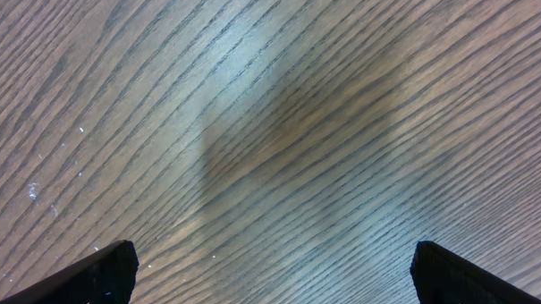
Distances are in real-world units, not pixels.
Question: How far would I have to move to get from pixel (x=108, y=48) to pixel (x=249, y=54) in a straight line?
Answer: 8.3 cm

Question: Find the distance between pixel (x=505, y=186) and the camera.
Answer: 17.8 cm

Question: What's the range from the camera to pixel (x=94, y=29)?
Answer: 16.5 cm

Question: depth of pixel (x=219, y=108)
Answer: 17.4 cm

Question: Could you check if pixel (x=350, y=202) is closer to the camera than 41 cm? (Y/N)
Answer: Y

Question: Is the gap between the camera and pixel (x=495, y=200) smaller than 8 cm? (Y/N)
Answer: N

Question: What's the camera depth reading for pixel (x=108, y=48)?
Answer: 16.8 cm

